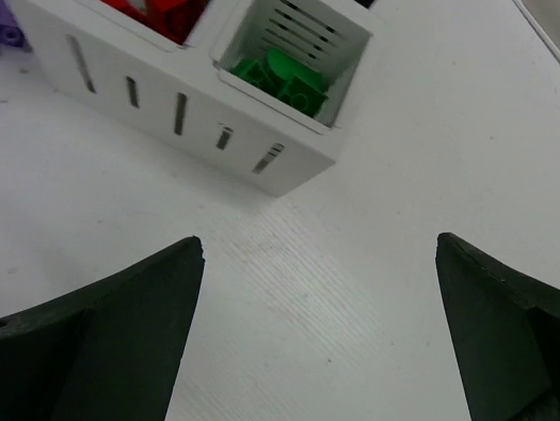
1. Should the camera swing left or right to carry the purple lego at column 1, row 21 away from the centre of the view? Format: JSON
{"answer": "right"}
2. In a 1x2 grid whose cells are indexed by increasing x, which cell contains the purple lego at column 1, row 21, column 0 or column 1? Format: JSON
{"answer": "column 0"}
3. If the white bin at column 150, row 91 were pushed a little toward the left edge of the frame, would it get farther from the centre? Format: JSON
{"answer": "yes"}
